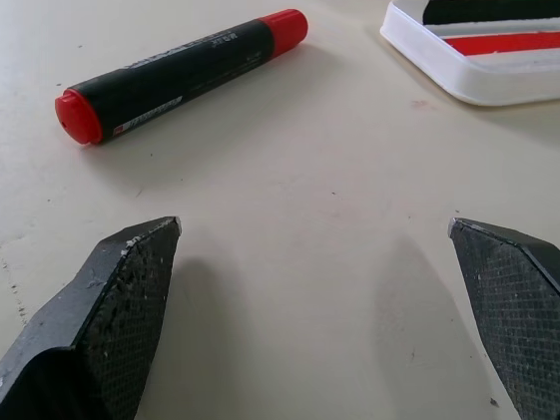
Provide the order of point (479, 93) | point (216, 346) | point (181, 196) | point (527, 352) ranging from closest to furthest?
1. point (527, 352)
2. point (216, 346)
3. point (181, 196)
4. point (479, 93)

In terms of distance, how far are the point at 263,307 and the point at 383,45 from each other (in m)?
0.169

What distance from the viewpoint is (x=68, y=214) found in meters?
0.110

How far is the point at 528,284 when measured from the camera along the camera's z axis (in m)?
0.070

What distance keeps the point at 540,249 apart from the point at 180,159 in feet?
0.336

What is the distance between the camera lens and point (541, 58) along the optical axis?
0.197m

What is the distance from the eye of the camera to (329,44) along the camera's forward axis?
0.661ft

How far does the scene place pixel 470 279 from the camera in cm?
9.4

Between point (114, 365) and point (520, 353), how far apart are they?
72 mm

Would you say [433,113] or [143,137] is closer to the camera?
[143,137]

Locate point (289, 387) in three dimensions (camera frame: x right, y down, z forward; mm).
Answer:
(2, 39, 87)

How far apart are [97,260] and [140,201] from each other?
1.90 inches

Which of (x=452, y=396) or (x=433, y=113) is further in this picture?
(x=433, y=113)

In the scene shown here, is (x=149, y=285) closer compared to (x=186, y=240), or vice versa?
(x=149, y=285)

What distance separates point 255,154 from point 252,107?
1.08 inches

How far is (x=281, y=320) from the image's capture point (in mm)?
98

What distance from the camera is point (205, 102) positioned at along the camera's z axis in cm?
15.3

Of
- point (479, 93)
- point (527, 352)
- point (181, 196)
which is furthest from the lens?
point (479, 93)

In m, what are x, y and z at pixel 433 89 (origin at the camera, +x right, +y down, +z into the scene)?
(0.072, -0.057, 0.185)

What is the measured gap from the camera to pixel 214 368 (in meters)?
0.088

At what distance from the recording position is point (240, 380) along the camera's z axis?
0.087 metres

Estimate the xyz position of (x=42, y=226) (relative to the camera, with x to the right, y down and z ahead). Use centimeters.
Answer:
(-6.5, 0.5, 10.7)

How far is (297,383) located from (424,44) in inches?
6.46
